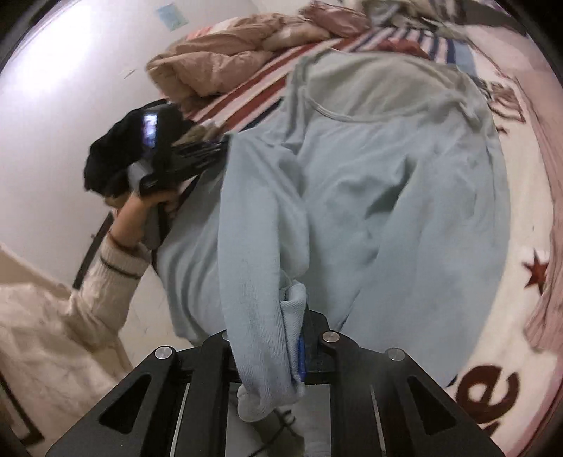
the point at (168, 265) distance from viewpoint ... 28 centimetres
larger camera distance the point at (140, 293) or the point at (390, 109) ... the point at (140, 293)
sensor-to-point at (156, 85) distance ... 50 centimetres
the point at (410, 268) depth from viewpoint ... 14 centimetres
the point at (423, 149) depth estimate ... 19 centimetres
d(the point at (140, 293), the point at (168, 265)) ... 99 centimetres
